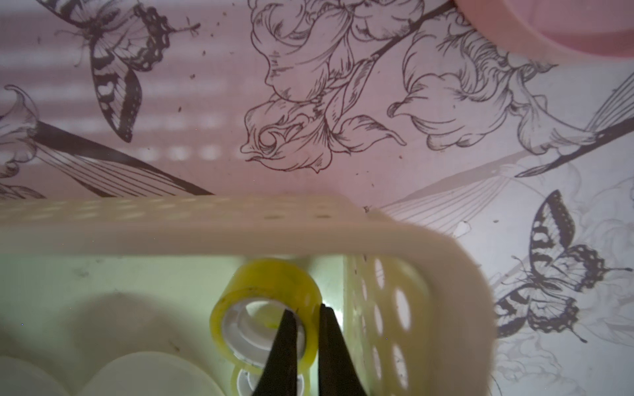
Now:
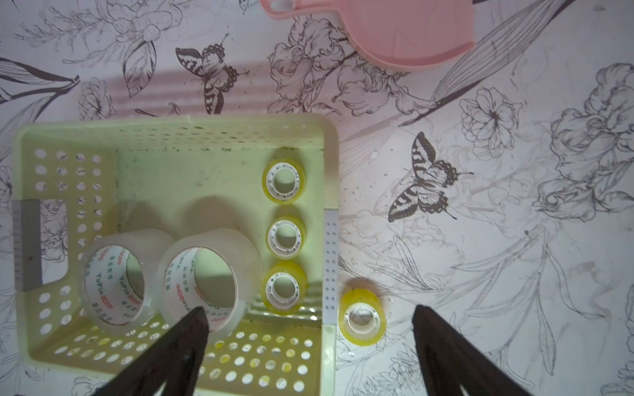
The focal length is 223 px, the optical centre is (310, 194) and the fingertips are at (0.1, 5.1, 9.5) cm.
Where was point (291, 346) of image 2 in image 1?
out of view
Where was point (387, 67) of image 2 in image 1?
[529, 49]
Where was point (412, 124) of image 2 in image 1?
[542, 174]
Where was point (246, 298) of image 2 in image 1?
out of view
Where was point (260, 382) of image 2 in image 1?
out of view
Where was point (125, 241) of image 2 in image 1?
out of view
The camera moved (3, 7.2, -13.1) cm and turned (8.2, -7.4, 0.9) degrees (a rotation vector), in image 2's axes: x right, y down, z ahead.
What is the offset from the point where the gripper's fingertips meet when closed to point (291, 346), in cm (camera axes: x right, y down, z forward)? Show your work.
In image 1: out of view, so can't triangulate
Depth ≈ 22.9 cm
Right of the camera ≈ -2.0 cm
Down from the camera ≈ 14.6 cm
Offset = (right, down, depth) − fingertips = (-2.0, 14.6, 22.9) − (0.1, 5.1, 9.5) = (-2.1, 9.5, 13.4) cm
Would closing now pinch that exact spot? no
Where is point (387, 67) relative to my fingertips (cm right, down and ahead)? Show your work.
In image 1: (529, 49)
Lens distortion: small
Without the rotation = (529, 49) rotated by (-8.2, 7.4, -0.9) degrees = (568, 70)
Disparity in x = 568 − 387 = 181 px
Pixels from centre = 568 − 310 = 258 px
Depth = (focal length × move right − pixels from centre × move ahead) / disparity = (223 × 3 − 258 × (-13.1)) / 181 = (669 − (-3379.8)) / 181 = 4048.8 / 181 = 22.4 cm
Right of the camera ≈ 7.7 cm
Down from the camera ≈ -12.0 cm
Offset = (right, down, depth) − fingertips = (7.7, -12.0, 22.4) − (0.1, 5.1, 9.5) = (7.6, -17.1, 12.9) cm
Would closing now pinch that exact spot? no
